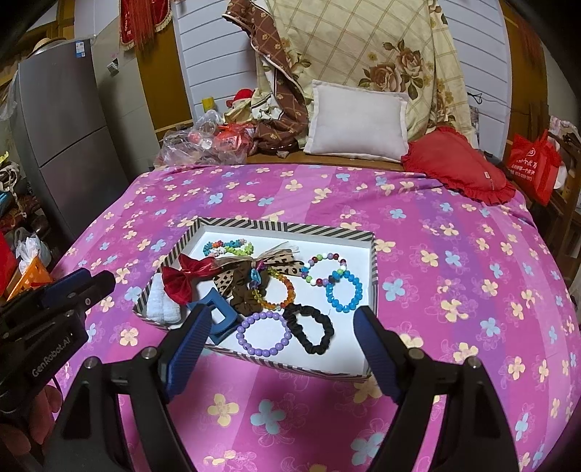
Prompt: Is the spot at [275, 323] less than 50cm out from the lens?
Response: Yep.

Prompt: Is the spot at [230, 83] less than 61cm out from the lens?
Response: Nope.

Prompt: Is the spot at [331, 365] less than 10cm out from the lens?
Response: Nope.

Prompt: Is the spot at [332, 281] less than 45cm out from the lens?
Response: Yep.

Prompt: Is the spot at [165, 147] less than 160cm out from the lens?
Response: Yep.

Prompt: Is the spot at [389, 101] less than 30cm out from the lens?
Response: Nope.

